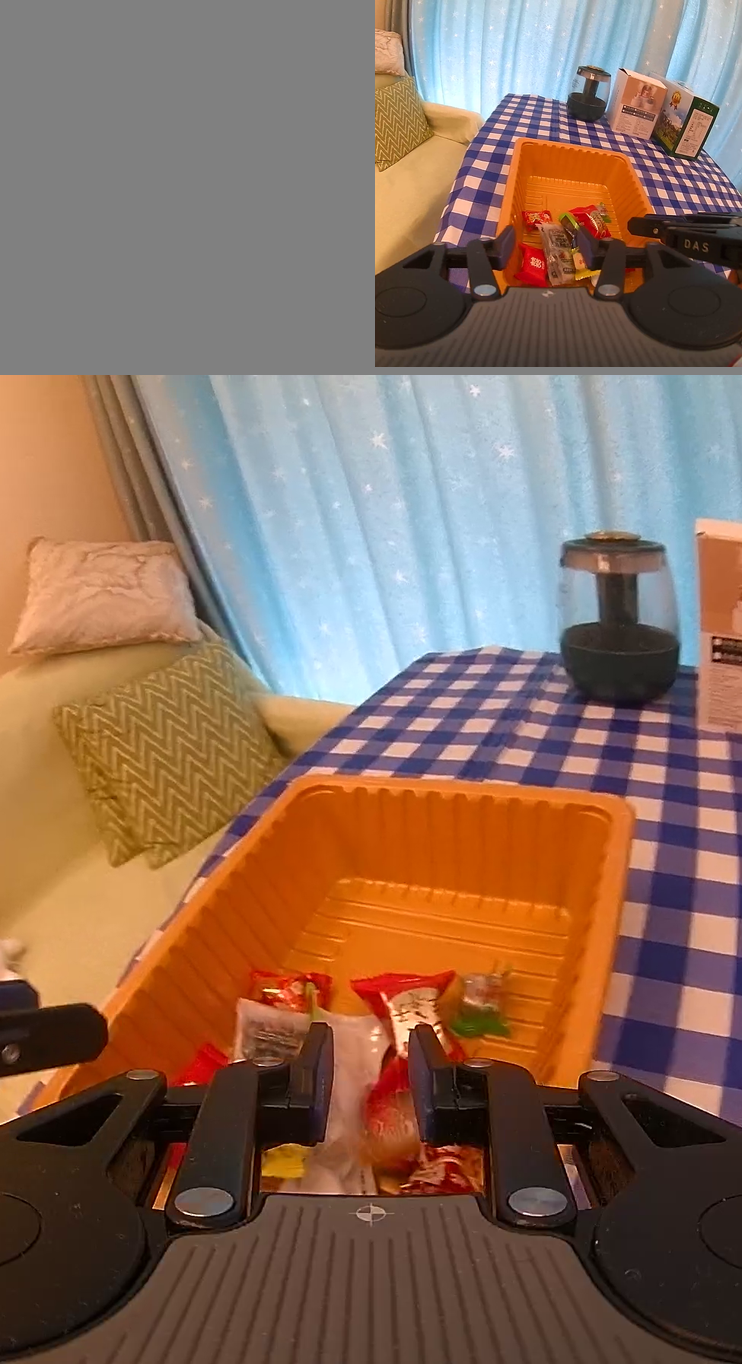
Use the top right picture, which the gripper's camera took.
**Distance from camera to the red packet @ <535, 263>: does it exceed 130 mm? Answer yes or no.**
yes

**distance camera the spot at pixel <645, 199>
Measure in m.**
about 0.311 m

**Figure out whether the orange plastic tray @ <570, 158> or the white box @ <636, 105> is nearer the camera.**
the orange plastic tray

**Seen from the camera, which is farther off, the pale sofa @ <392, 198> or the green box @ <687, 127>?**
the pale sofa

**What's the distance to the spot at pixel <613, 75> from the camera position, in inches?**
about 31.7 in

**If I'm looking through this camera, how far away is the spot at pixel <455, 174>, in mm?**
about 834 mm

